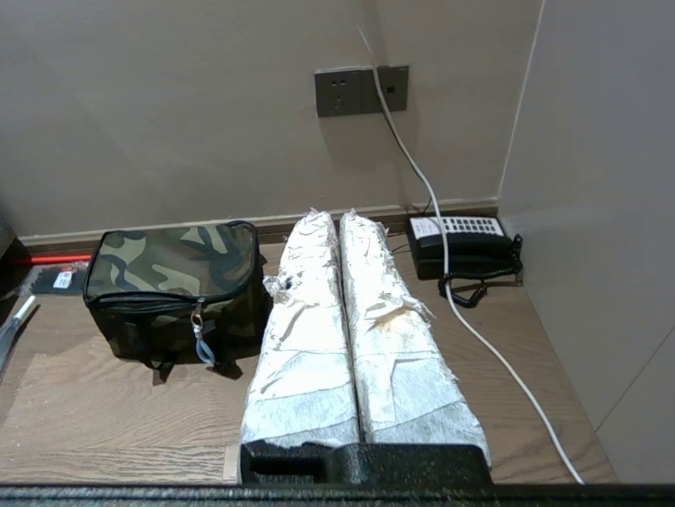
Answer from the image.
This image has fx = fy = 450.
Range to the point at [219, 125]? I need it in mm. 901 millimetres
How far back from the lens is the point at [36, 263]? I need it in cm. 107.4 centimetres
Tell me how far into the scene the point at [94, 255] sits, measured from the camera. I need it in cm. 83.0 centimetres
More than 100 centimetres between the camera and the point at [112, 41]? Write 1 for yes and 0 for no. 0
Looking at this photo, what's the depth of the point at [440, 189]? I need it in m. 1.054 metres
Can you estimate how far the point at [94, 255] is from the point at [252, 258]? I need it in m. 0.304 metres
